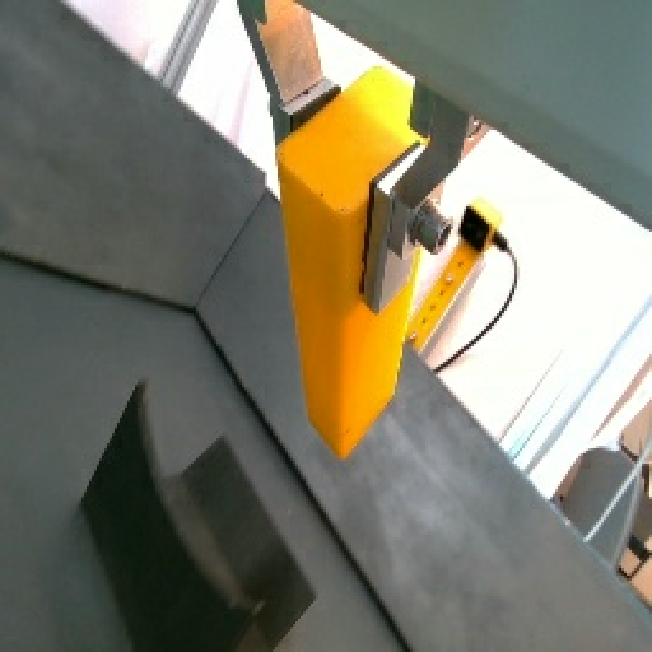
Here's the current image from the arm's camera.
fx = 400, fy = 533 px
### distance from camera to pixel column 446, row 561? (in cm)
Around 39.7 centimeters.

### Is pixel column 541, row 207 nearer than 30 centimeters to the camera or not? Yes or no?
no

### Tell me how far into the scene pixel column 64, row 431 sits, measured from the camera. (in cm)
Maybe 27.5 centimeters.

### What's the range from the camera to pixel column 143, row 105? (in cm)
Its depth is about 47.2 centimeters.

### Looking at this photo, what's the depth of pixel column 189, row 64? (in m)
Estimated at 0.935 meters.

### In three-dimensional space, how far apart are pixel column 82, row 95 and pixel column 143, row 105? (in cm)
About 7.5 centimeters.

